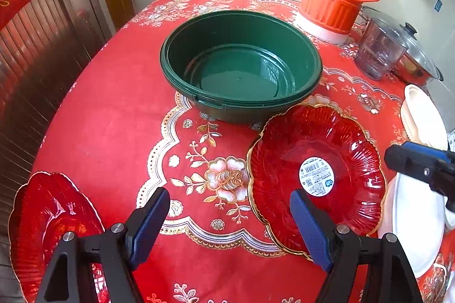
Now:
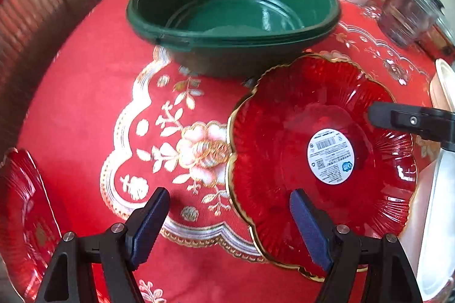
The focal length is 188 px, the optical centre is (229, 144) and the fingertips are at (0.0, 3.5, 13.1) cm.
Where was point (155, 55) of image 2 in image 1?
[177, 100]
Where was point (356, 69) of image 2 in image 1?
[333, 110]
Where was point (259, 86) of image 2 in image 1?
[265, 130]
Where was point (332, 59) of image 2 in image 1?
[315, 105]
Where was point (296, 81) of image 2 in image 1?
[289, 124]
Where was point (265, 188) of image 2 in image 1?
[273, 201]
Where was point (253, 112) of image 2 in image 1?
[262, 148]
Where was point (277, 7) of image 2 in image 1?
[273, 59]
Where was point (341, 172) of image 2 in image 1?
[324, 187]
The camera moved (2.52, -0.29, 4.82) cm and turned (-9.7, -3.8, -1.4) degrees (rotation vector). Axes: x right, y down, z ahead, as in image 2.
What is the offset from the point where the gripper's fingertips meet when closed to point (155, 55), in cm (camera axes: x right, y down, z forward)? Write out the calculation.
Same point in image 1: (177, 100)
Lens distortion: too large to triangulate
Estimated depth ≈ 15.3 cm
Right of the camera ≈ -7.0 cm
Down from the camera ≈ -8.4 cm
Offset = (right, down, depth) - fingertips = (-7.0, -8.4, 15.3) - (0.0, 3.5, 13.1) = (-7.0, -11.9, 2.2) cm
Between the fingers? no
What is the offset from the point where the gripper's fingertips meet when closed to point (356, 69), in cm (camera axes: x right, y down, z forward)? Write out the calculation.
Same point in image 1: (333, 110)
Lens distortion: too large to triangulate
Estimated depth ≈ 11.7 cm
Right of the camera ≈ 10.2 cm
Down from the camera ≈ -6.1 cm
Offset = (right, down, depth) - fingertips = (10.2, -6.1, 11.7) - (0.0, 3.5, 13.1) = (10.2, -9.6, -1.4) cm
Between the fingers? no
